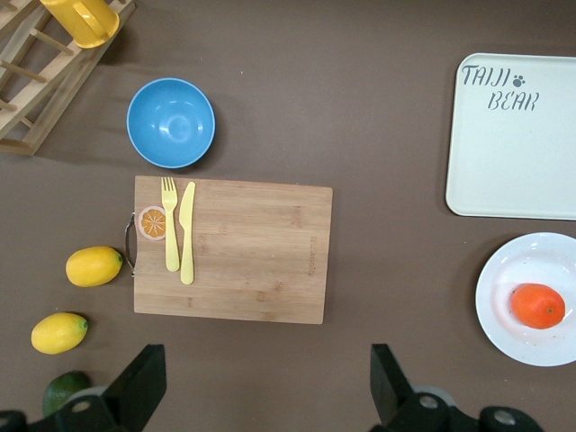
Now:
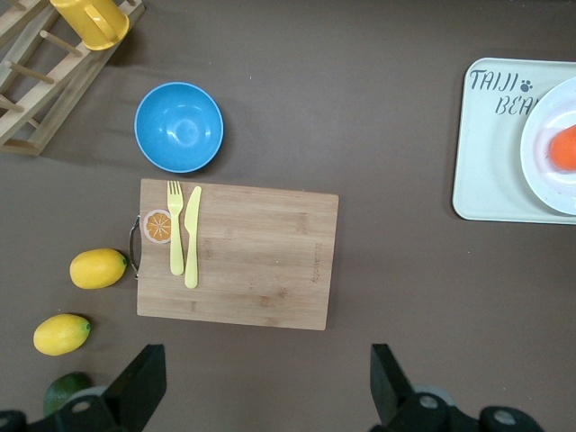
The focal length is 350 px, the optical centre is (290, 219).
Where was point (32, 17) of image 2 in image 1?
[24, 17]
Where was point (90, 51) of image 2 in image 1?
[81, 49]
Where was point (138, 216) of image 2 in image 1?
[132, 213]
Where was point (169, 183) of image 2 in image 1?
[163, 179]
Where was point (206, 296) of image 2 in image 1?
[202, 292]
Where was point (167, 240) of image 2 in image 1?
[162, 237]
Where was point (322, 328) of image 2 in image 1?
[320, 321]
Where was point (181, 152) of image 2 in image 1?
[174, 148]
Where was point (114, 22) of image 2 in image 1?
[104, 19]
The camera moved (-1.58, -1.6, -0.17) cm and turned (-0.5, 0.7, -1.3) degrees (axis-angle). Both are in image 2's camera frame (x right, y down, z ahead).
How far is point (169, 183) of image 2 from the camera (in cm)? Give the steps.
Same point in image 1: (163, 179)
Lens distortion: small
Without the rotation = (163, 179) rotated by (0.5, -0.7, 1.3) degrees = (159, 173)
Shift in x = 159 - 169 = -10 px
Pixels from centre = 159 - 290 = -131 px
Depth = (focal length * move right - pixels from centre * move ahead) / shift = (350 * (-1.58) - (-131) * (-0.17)) / (-10) = (-553 - 22.27) / (-10) = -575.27 / (-10) = 57.5 cm
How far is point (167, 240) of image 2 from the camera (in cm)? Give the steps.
Same point in image 1: (162, 237)
Lens distortion: small
Without the rotation = (162, 237) rotated by (0.5, -0.7, 1.3) degrees = (157, 231)
Shift in x = 157 - 167 = -10 px
Pixels from centre = 157 - 290 = -133 px
Depth = (focal length * move right - pixels from centre * move ahead) / shift = (350 * (-1.58) - (-133) * (-0.17)) / (-10) = (-553 - 22.61) / (-10) = -575.61 / (-10) = 57.6 cm
